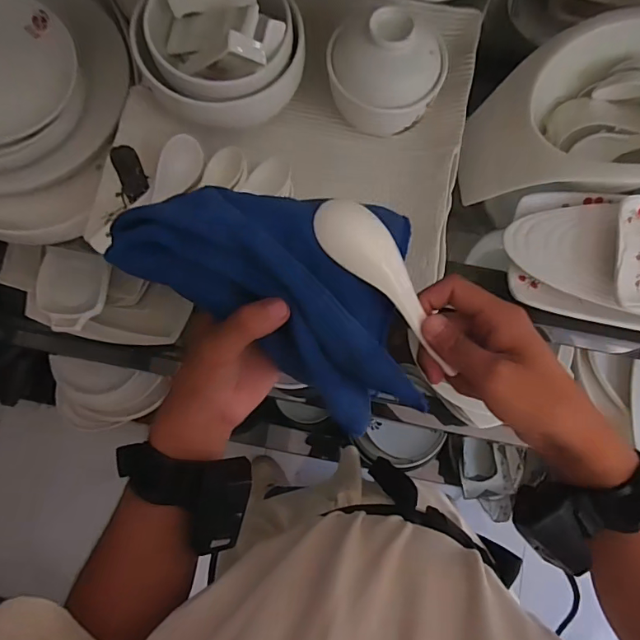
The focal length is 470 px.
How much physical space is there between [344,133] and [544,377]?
346mm

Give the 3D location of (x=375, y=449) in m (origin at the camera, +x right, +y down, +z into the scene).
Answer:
(0.130, 0.306, 1.047)

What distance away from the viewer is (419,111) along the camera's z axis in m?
0.452

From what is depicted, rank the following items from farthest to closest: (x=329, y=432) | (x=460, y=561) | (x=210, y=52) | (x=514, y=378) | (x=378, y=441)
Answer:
1. (x=329, y=432)
2. (x=378, y=441)
3. (x=210, y=52)
4. (x=460, y=561)
5. (x=514, y=378)

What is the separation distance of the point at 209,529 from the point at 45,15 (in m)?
0.534

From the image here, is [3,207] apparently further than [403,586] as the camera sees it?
Yes

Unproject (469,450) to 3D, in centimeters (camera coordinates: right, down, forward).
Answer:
(38.6, 34.0, 114.5)

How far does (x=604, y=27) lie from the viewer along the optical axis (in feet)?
1.536

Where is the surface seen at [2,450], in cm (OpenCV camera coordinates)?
(-99.1, 41.8, 147.3)

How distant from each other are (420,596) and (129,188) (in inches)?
17.07

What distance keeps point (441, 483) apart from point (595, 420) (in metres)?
1.158

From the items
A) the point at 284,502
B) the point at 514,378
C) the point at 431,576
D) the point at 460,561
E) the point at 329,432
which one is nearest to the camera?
the point at 514,378

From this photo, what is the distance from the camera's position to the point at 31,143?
53.0cm

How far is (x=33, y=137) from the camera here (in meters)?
0.531

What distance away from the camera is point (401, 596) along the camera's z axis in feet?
0.880

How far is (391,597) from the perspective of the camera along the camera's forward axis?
267 mm

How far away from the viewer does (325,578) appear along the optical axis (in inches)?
11.20

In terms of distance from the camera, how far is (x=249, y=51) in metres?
0.403

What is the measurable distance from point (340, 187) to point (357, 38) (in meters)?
0.123

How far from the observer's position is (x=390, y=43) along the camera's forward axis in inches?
16.71

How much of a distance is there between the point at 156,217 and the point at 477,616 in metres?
0.299

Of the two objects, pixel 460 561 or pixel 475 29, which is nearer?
pixel 460 561

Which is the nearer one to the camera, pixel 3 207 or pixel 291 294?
pixel 291 294
